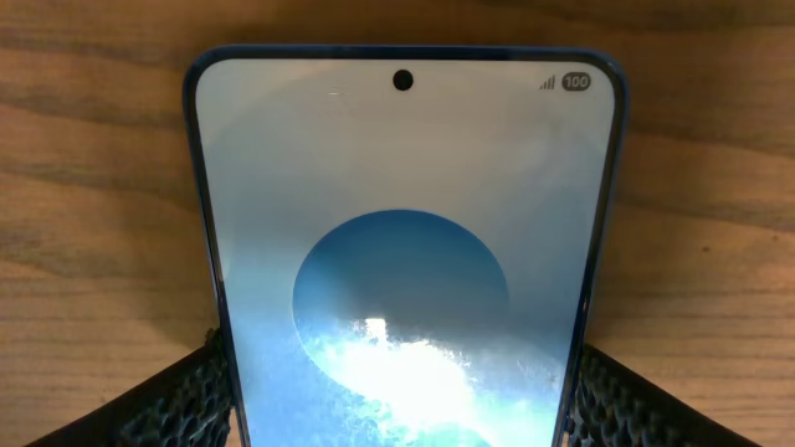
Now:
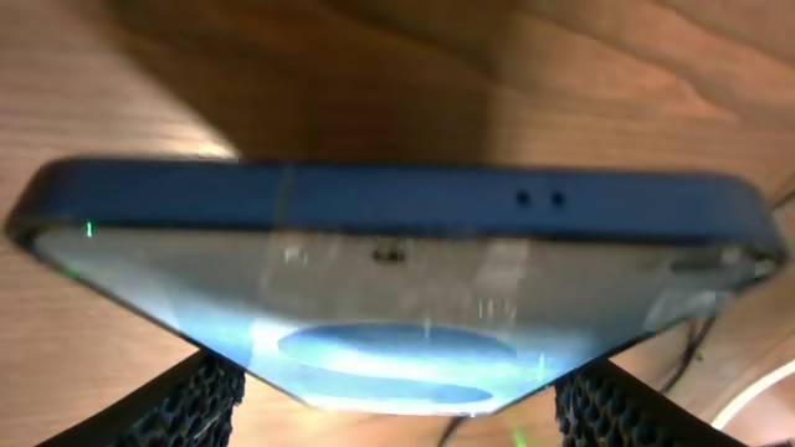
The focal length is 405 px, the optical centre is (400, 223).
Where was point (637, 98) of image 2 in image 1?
[709, 269]
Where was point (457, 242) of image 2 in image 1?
moved
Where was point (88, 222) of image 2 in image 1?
moved
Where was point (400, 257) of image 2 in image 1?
on the gripper
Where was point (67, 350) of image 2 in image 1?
out of view
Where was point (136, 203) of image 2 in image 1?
moved
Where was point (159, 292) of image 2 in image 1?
moved
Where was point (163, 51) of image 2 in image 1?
[36, 277]
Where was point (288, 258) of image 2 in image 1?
moved
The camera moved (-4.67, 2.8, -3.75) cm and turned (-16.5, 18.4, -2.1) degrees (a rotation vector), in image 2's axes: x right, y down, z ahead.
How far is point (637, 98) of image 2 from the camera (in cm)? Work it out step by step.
In image 1: (709, 269)
Lens distortion: small
Corrected for the turn = (709, 269) rotated by (16.5, -18.4, 2.1) degrees = (540, 160)
Parallax in x = 540 - 637 = -97 px
Pixels from centre = 540 - 400 = 140 px
Depth = (focal length * move right - pixels from centre * move ahead) / parallax = (405 * (-4.67) - 140 * (-3.75)) / (-97) = (-1891.35 - (-525)) / (-97) = -1366.35 / (-97) = 14.1 cm
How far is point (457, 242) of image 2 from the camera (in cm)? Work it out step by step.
In image 1: it moved, so can't triangulate
Depth by eye: about 4.6 cm
